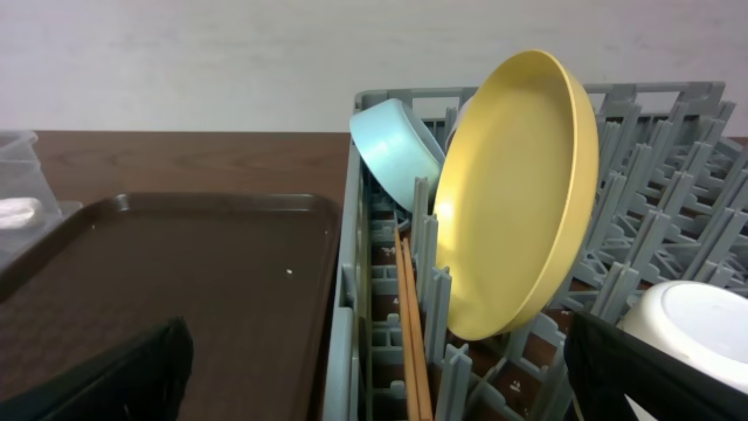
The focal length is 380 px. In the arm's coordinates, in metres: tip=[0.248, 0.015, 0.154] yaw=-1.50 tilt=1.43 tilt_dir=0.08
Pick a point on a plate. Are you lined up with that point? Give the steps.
Plate: at (513, 186)
Where the gripper would land if it went straight down: below the picture
Offset right in the picture ≈ 0.093 m
Offset up in the picture ≈ 0.166 m
Picture right, in the arm's axes = (cos(yaw), sin(yaw)) = (cos(-1.50), sin(-1.50)) = (0.071, -0.997)
Picture up, in the arm's axes = (-sin(yaw), cos(yaw)) = (0.997, 0.071)
Move = offset right * picture right + offset up * picture up = 0.093 * (0.071, -0.997) + 0.166 * (0.997, 0.071) = (0.172, -0.081) m
Goal = tip + move = (0.248, 0.015) + (0.172, -0.081) = (0.420, -0.066) m
Length of the move = sqrt(0.172^2 + (-0.081)^2) = 0.190 m
Lined up (within 0.02 m)? 0.190 >= 0.02, so no
